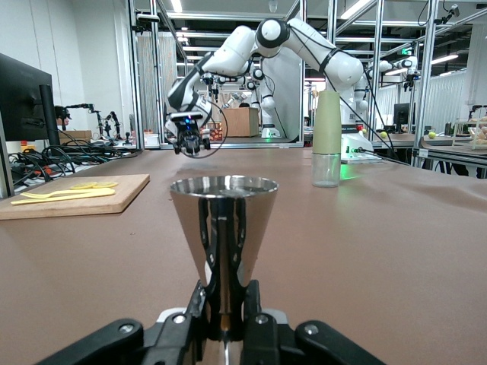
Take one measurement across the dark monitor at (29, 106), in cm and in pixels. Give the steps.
True size ≈ 32.3 cm
Edge pixels: (29, 65), (29, 140)
Size in the image = 140 − 65 = 75 px
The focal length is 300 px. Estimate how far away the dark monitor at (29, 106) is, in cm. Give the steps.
Depth = focal length × true size ÷ size in the image = 300 × 32.3 ÷ 75 = 129.2 cm
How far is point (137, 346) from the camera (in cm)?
10.7
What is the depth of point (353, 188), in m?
0.720
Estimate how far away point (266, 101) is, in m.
2.989
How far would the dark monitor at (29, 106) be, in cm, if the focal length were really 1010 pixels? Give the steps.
Depth = focal length × true size ÷ size in the image = 1010 × 32.3 ÷ 75 = 435.0 cm
